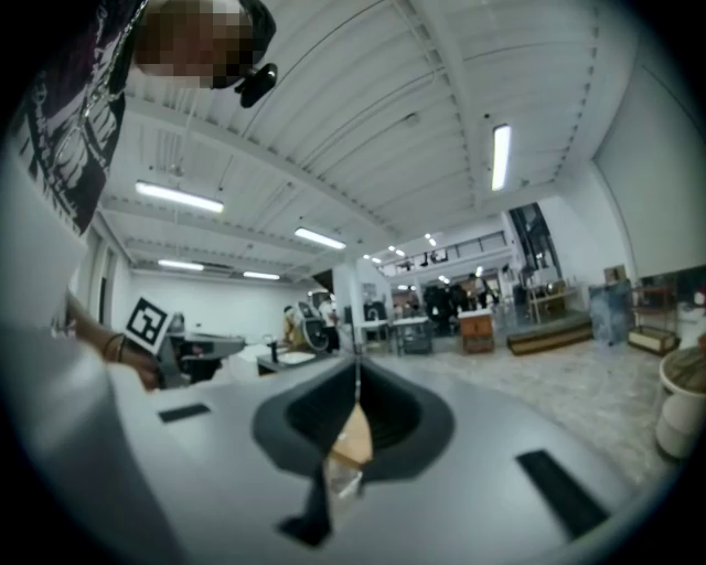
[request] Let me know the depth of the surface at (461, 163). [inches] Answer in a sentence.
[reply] The estimated depth of the surface at (461, 163) from the camera is 74.0in.
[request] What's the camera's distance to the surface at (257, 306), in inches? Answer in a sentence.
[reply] Along the camera's viewing axis, the surface at (257, 306) is 224.4in out.
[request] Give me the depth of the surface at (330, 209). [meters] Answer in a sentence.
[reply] The z-distance from the camera to the surface at (330, 209) is 2.784m.
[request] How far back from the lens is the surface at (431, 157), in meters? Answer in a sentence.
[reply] In this image, the depth of the surface at (431, 157) is roughly 1.797m.
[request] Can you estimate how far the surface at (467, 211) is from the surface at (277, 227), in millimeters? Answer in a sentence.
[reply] Between the surface at (277, 227) and the surface at (467, 211), the distance is 3995mm.
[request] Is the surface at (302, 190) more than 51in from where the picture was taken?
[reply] Yep
